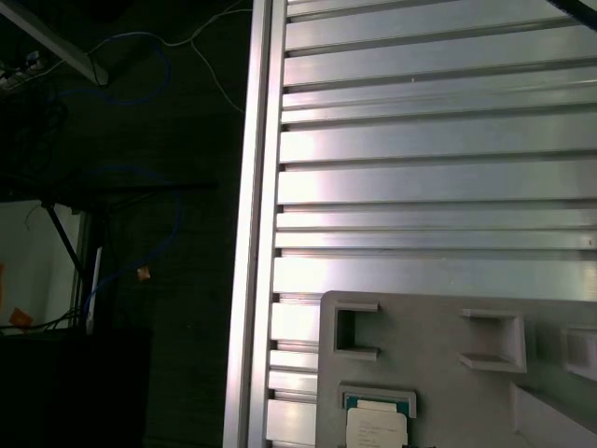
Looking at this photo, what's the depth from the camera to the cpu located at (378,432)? 29.7 cm.
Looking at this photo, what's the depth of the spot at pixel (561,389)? 29.6 cm.
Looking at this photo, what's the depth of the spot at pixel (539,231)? 30.5 cm.
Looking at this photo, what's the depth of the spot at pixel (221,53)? 151.6 cm.
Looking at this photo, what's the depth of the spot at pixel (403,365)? 30.0 cm.
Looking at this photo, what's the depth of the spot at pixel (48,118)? 154.9 cm.
